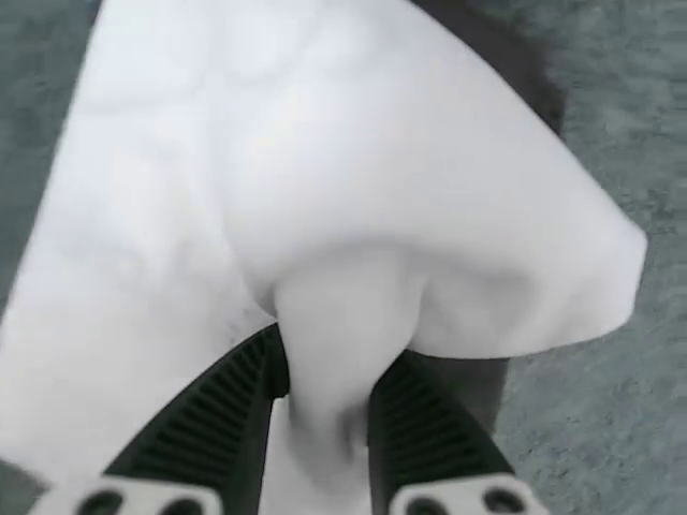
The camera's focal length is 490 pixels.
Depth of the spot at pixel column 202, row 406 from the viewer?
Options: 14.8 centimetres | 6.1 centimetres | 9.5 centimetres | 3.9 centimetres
9.5 centimetres
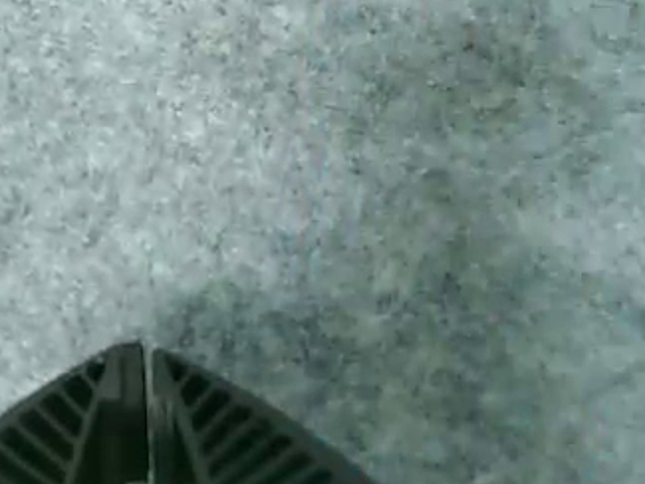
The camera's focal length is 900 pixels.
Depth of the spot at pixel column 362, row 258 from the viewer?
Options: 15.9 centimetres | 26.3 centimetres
15.9 centimetres
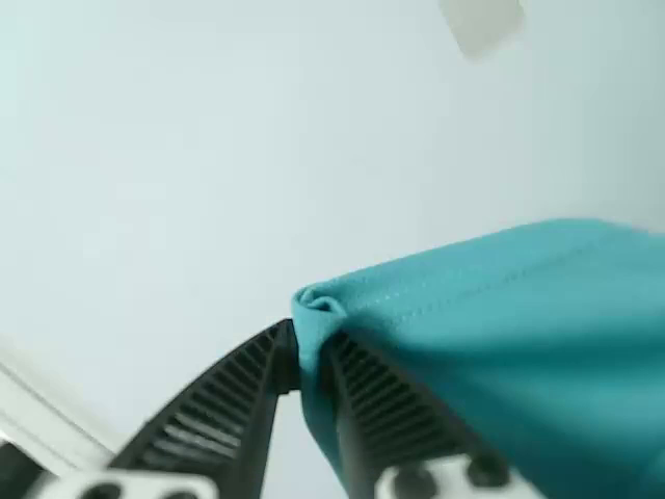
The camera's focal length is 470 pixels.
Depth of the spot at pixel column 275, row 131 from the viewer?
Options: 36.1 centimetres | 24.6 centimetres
24.6 centimetres
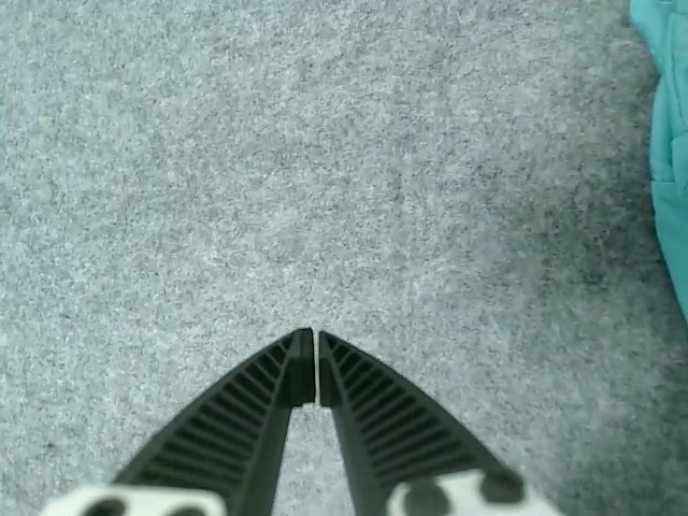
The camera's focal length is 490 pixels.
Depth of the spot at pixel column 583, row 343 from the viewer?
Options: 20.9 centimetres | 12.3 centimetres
20.9 centimetres
